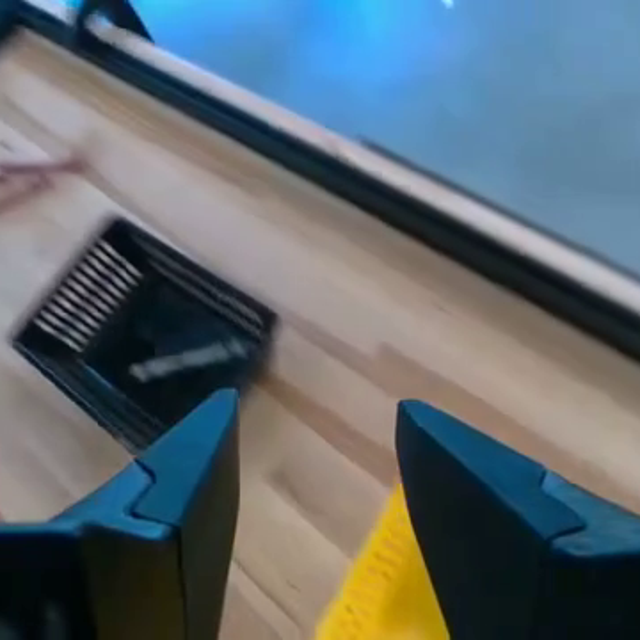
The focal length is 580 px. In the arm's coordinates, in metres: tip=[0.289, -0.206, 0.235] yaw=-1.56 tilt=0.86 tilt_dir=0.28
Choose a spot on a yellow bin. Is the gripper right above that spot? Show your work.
Yellow bin: pixel (384, 605)
Going straight down, the gripper lands at: (426, 539)
Error right in the picture ≈ -0.025 m
Error up in the picture ≈ -0.033 m
Picture right, in the arm's axes = (cos(yaw), sin(yaw)) = (cos(-1.56), sin(-1.56)) = (0.011, -1.000)
Picture up, in the arm's axes = (-sin(yaw), cos(yaw)) = (1.000, 0.011)
Move = error right × picture right + error up × picture up = -0.025 × (0.011, -1.000) + (-0.033) × (1.000, 0.011) = (-0.033, 0.025) m
Target = tip + move = (0.289, -0.206) + (-0.033, 0.025) = (0.256, -0.181) m
Length of the move = √((-0.033)² + 0.025²) = 0.041 m
Lined up (within 0.02 m)? 0.041 ≥ 0.02, so no
